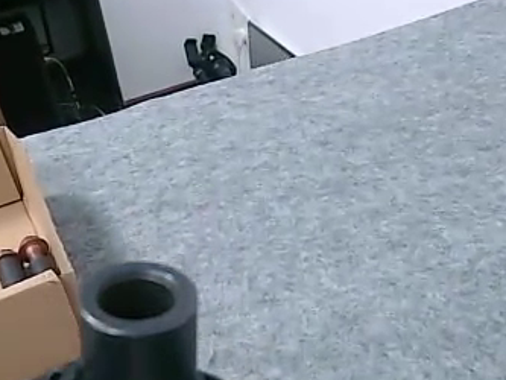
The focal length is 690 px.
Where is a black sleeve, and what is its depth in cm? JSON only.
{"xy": [139, 348], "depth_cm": 11.1}
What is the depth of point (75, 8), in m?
1.522
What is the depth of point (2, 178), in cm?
50.2
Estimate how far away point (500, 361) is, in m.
0.346
